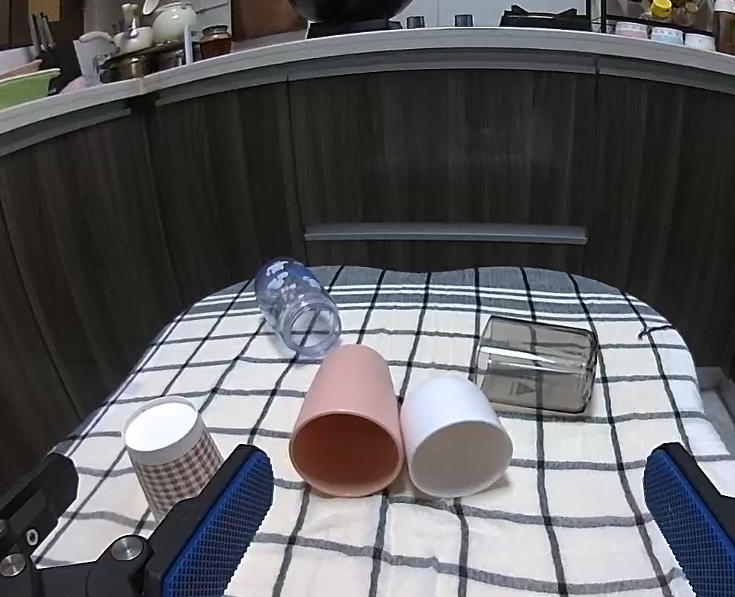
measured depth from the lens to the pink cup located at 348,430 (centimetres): 32
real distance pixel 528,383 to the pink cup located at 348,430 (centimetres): 14
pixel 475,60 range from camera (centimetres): 75
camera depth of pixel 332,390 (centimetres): 30
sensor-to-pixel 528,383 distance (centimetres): 35
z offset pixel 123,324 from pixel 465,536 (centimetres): 69
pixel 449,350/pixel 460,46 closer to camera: pixel 449,350
